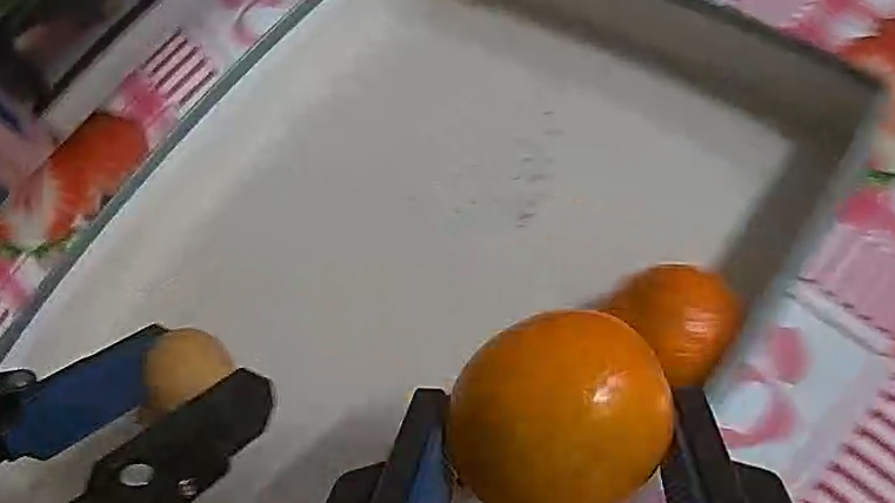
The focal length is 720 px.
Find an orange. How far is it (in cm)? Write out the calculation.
Position in the image: (562, 404)
Edges: (448, 417), (672, 417)
Size in the image = 672 - 448 = 224 px
Actual size ≈ 3.3 cm
Distance from the camera = focal length * actual size / size in the image = 720 * 3.3 / 224 = 10.6 cm
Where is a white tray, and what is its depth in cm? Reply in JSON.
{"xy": [491, 123], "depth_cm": 25.3}
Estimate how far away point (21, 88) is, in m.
1.143
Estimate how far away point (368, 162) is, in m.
0.256
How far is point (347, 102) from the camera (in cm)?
27.4
